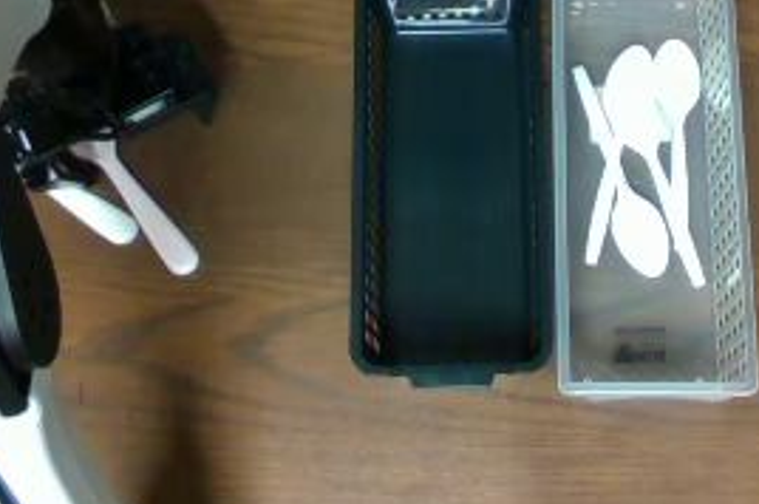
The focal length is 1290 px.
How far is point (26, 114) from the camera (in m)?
0.849
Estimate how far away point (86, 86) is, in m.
0.804
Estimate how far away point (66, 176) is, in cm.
87.8
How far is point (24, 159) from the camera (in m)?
0.862
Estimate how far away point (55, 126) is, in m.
0.842
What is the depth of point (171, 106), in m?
0.853
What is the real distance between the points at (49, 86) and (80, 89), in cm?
1.9
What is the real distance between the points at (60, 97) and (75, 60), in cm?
3.7
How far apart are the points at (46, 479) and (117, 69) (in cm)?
31.2
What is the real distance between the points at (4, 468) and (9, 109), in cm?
36.9
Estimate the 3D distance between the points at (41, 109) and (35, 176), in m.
0.047
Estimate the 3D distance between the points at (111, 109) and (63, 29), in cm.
9.0
